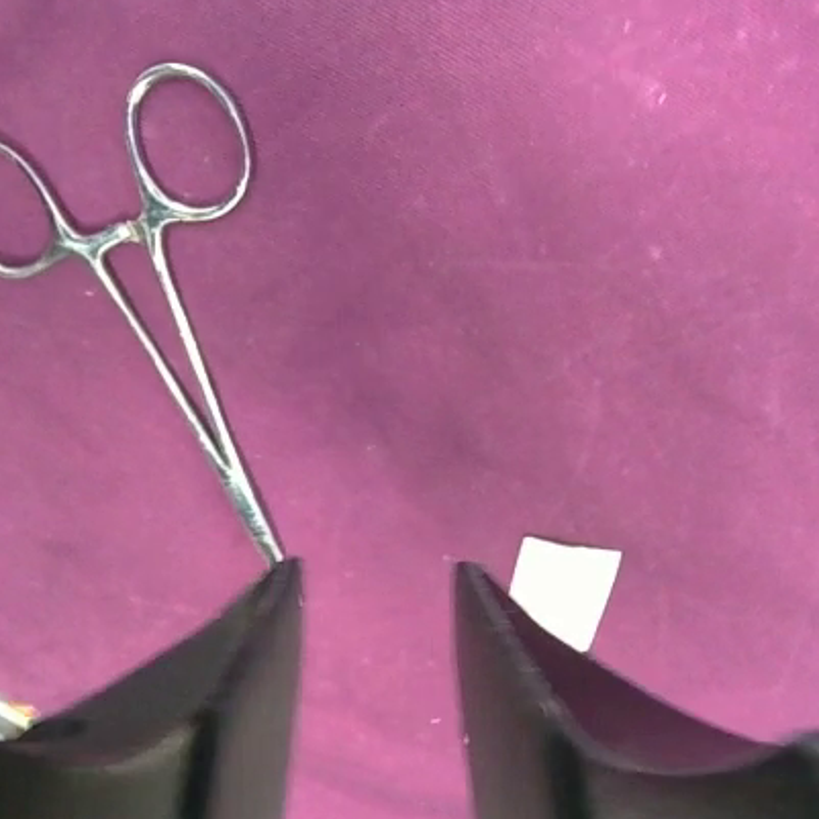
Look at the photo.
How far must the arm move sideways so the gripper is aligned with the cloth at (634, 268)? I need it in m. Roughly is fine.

About 0.05 meters right, I think.

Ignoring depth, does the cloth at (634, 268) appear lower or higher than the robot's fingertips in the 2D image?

In the 2D image, the cloth at (634, 268) appears higher than the robot's fingertips.

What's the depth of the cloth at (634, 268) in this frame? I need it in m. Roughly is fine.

0.16 meters or so.

